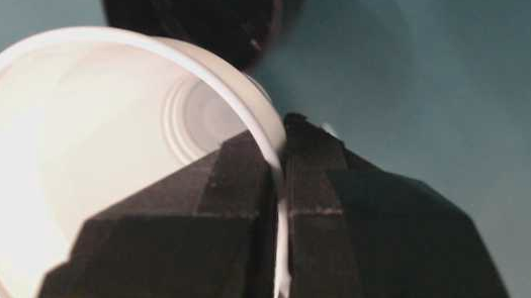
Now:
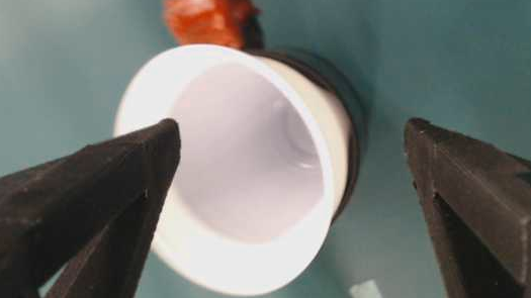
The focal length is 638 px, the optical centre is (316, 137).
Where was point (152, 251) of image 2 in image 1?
hidden
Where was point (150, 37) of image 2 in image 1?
out of view
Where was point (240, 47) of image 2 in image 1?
out of view
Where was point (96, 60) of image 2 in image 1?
out of view
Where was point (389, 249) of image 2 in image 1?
[342, 94]
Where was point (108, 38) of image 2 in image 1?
out of view
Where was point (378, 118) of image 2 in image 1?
out of view
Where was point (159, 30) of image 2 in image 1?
out of view
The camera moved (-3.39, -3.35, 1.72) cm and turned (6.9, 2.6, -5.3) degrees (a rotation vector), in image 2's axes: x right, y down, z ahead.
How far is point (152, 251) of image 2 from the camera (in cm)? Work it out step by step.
Same point in image 1: hidden, so can't triangulate
Depth by eye ≈ 30.2 cm
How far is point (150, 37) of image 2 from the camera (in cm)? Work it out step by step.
Same point in image 1: out of view, so can't triangulate
Depth by eye ≈ 28.5 cm
